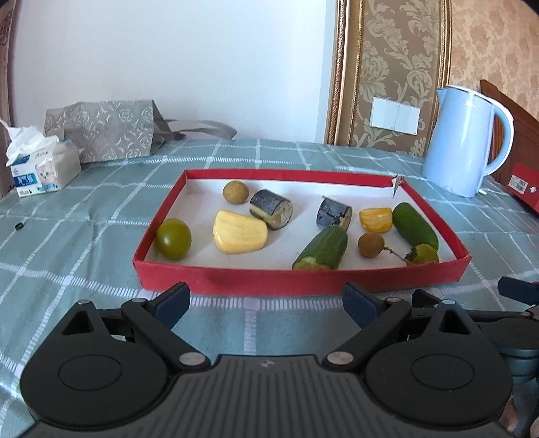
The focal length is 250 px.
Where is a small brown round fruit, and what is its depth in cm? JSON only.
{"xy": [234, 192], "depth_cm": 29.9}
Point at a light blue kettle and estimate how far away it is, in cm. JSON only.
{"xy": [459, 148], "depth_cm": 39.8}
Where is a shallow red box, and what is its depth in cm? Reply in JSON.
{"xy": [371, 190], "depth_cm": 35.2}
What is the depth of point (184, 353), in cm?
6.2
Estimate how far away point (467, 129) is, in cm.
37.4
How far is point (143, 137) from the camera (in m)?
0.442
